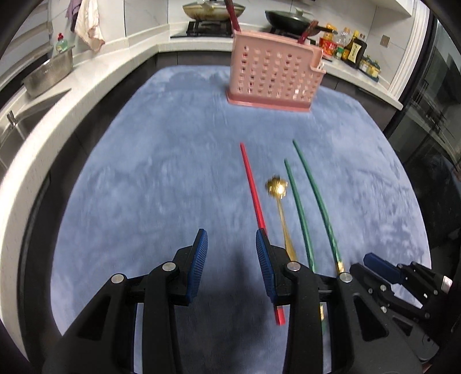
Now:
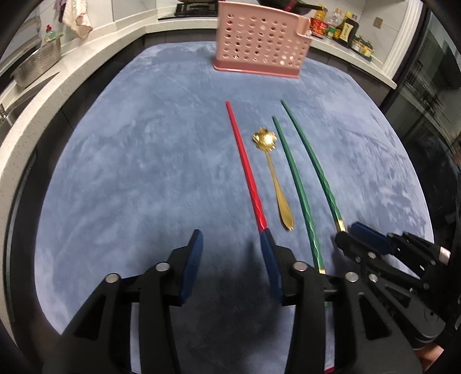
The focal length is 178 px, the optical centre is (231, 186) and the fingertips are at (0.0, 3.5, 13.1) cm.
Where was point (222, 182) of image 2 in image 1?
[237, 230]
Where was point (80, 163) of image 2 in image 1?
[97, 197]
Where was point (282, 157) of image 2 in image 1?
[292, 204]
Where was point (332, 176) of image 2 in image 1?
[336, 220]
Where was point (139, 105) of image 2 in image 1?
[155, 140]
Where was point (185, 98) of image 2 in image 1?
[200, 137]
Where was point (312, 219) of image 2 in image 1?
[314, 262]
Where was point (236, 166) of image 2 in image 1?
[249, 214]
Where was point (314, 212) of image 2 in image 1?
[317, 255]
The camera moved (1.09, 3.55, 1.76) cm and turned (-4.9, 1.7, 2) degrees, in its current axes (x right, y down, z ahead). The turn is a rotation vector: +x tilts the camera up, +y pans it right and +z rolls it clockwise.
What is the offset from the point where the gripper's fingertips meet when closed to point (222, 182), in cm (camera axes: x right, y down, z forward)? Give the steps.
Same point in image 1: (237, 230)
Lens distortion: small
Without the rotation = (237, 230) rotated by (4.9, -1.7, -2) degrees = (233, 214)
Shift in y = 214 - 182 = 32 px
Pixels from centre = 214 - 186 = 28 px
Depth = (focal length * move down - pixels from centre * move ahead) / shift = (178 * 3.55 - 28 * 1.76) / 32 = (631.9 - 49.28) / 32 = 582.62 / 32 = 18.2 cm
Right of the camera = (x - centre x) * depth / focal length = (222 - 231) * 18.2 / 178 = -0.9 cm
Down from the camera = (y - centre y) * depth / focal length = (182 - 186) * 18.2 / 178 = -0.4 cm
From the fingertips = (right, down, depth) - fingertips = (-0.9, -0.4, 18.2) - (0.0, 3.5, 13.1) = (-0.9, -3.9, 5.1) cm
Between the fingers? no
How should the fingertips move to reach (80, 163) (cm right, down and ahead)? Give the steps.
Same point in image 1: (97, 197)
Lens distortion: too large to triangulate
Depth ~ 16.7 cm
Right of the camera ~ -19.6 cm
Down from the camera ~ -3.0 cm
From the fingertips = (right, down, depth) - fingertips = (-19.6, -3.0, 16.7) - (0.0, 3.5, 13.1) = (-19.6, -6.5, 3.6) cm
Between the fingers? no
